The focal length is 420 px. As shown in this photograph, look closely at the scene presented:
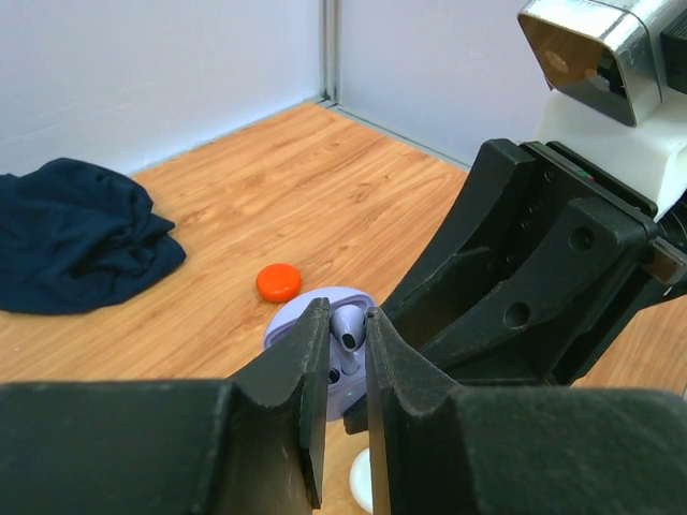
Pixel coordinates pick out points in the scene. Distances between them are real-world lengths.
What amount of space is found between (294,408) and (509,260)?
5.43 inches

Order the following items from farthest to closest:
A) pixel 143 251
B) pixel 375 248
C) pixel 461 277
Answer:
pixel 375 248 > pixel 143 251 > pixel 461 277

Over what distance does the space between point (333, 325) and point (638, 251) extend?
0.318 ft

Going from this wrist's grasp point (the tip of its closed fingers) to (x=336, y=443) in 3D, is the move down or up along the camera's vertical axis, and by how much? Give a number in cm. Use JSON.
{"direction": "down", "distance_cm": 13.4}

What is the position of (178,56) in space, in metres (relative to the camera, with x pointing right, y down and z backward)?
(-0.255, -0.305, -0.616)

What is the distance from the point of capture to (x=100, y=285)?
0.436 meters

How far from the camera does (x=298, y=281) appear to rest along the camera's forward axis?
0.457 m

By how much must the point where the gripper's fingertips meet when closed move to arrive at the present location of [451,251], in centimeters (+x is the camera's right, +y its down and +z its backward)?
(4.2, -2.2, -2.0)

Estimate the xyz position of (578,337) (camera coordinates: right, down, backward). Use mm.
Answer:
(91, 30, -166)

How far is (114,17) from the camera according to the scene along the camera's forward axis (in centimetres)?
52.9

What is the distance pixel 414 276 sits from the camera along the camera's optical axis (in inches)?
6.92

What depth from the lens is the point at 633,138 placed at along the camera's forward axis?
0.443ft

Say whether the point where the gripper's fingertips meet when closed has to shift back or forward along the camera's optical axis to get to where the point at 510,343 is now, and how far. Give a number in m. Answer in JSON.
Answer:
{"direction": "forward", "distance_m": 0.023}

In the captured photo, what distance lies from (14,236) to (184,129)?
32.4 centimetres

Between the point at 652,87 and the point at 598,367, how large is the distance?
0.361 m

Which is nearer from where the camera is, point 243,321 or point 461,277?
point 461,277

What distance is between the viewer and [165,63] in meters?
0.607

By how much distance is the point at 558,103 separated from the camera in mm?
159

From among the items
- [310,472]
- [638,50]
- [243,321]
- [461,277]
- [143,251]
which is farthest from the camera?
[143,251]

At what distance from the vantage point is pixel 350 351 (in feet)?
0.451

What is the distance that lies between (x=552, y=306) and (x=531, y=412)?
116mm

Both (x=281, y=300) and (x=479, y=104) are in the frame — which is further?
(x=479, y=104)

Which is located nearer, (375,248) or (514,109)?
(375,248)

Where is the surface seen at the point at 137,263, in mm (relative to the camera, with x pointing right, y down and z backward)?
(-234, 2, -461)

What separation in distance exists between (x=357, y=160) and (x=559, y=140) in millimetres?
526

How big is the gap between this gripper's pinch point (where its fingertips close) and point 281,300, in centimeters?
31.0

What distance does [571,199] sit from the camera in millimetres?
145
